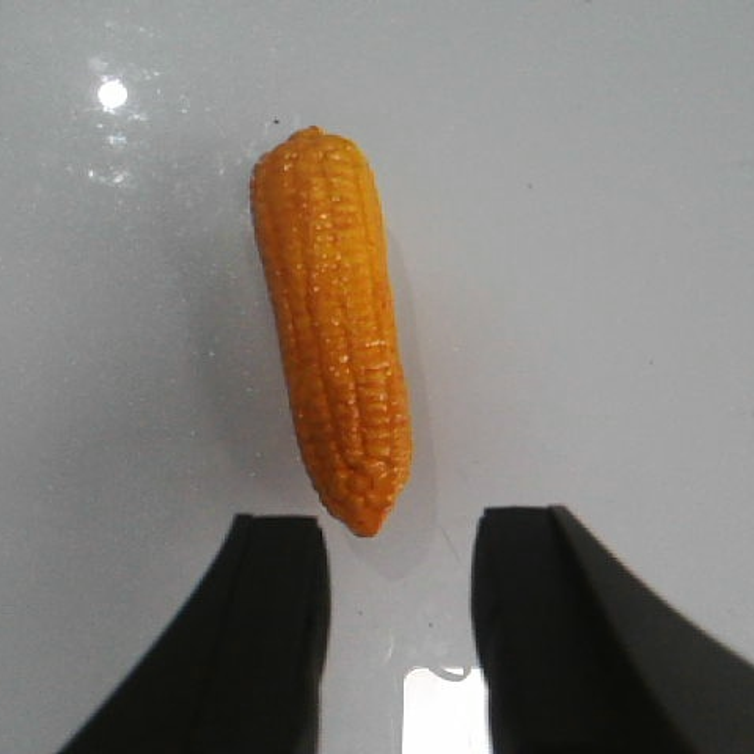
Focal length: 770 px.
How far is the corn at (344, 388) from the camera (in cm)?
25.6
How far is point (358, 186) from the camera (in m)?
0.253
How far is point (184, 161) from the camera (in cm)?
29.5
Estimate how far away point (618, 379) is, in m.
0.289
